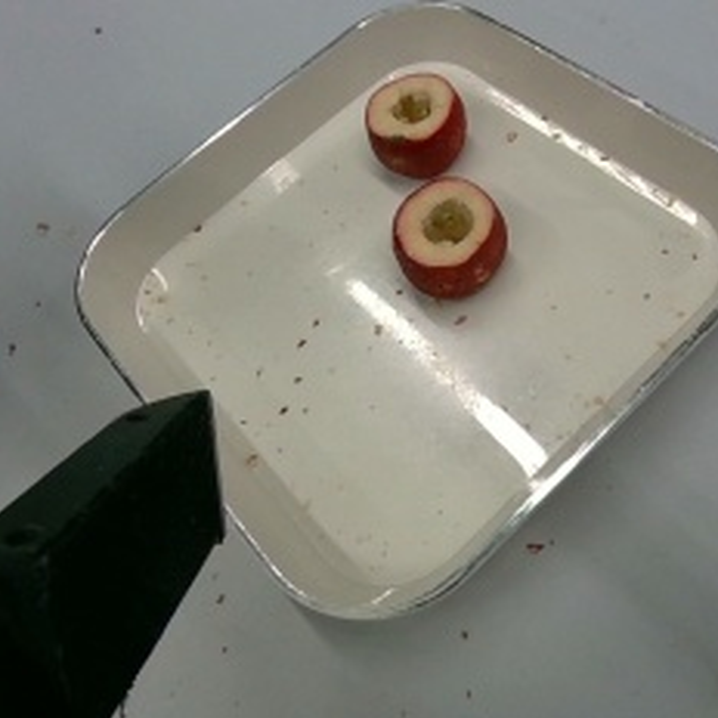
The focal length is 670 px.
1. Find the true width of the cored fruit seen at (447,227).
0.028 m
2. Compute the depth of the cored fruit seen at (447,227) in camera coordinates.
0.179 m
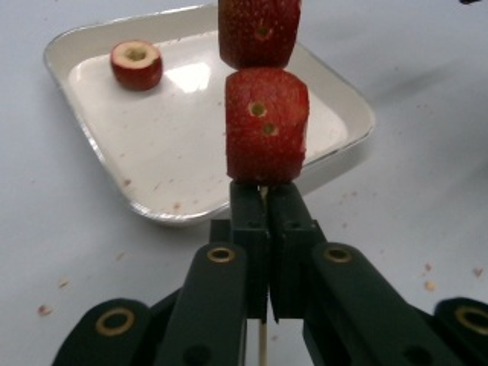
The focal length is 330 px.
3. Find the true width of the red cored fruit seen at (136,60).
0.027 m
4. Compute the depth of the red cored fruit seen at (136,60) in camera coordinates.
0.193 m
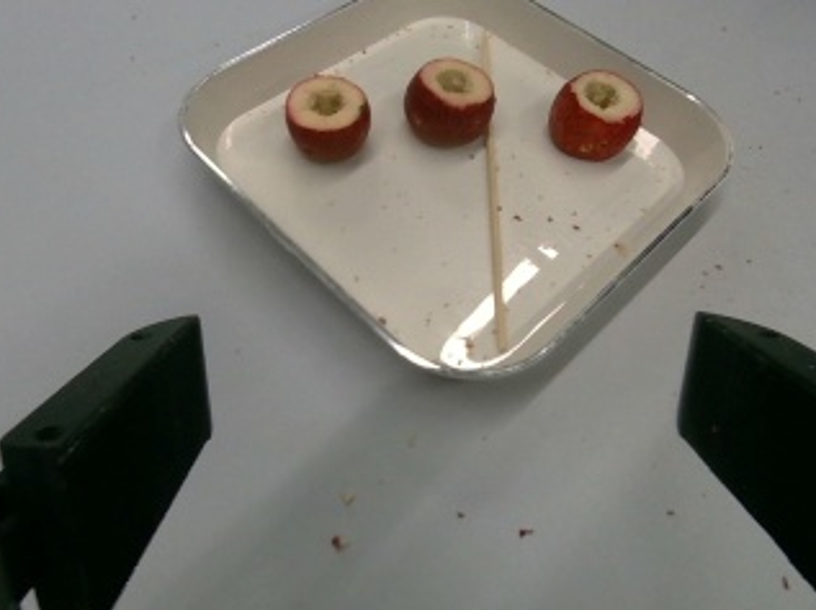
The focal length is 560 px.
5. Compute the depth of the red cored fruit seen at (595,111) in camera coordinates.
0.188 m
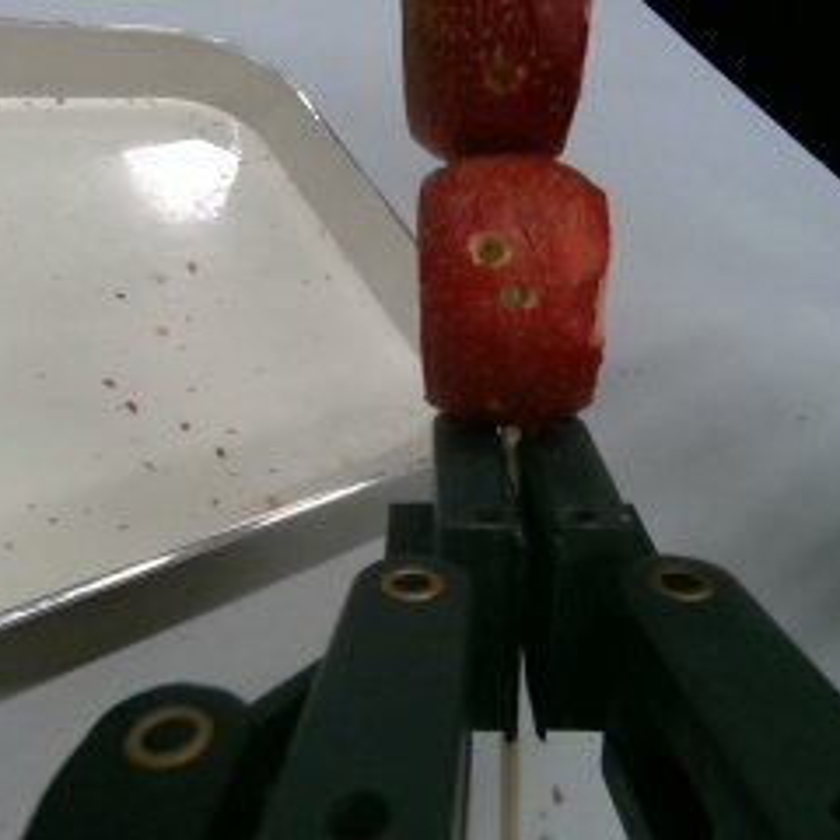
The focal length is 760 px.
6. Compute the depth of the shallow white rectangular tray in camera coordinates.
0.152 m
